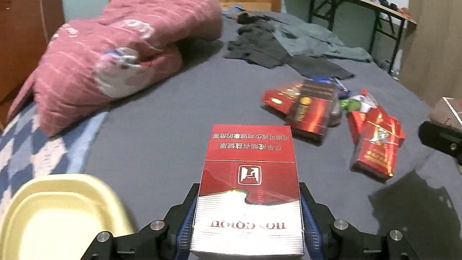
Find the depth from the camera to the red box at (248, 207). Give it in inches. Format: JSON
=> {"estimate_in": 3.6}
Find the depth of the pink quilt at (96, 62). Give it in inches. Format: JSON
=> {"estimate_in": 10.4}
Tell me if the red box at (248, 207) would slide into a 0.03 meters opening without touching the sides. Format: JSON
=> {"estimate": false}
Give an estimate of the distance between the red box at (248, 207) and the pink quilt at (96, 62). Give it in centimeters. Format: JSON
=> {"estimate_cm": 37.1}
